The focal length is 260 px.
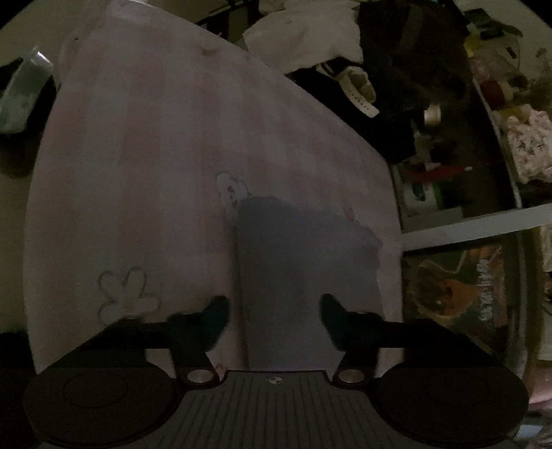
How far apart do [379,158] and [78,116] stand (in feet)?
1.691

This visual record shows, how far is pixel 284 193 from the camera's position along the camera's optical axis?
229 millimetres

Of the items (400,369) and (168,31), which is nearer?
(400,369)

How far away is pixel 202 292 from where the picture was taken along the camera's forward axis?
15.3cm

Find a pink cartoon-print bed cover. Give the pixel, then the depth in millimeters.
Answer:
(138, 155), 131 millimeters

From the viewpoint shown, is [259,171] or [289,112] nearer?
[259,171]

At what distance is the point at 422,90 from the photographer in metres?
0.374

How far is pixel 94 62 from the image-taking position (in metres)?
0.105

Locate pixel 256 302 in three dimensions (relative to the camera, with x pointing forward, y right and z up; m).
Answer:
(0.177, -0.014, -0.046)

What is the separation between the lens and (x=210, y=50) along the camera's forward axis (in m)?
0.183

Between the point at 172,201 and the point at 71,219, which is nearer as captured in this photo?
the point at 71,219

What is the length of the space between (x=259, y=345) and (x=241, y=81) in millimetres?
227

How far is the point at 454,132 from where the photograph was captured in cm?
56.3

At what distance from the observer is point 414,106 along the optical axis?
0.389 meters

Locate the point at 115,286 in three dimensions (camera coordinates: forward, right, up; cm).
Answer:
(11.3, -8.3, -2.6)

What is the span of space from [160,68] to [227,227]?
13.1cm

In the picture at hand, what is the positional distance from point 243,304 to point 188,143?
11.6 cm

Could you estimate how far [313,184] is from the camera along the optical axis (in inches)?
10.62
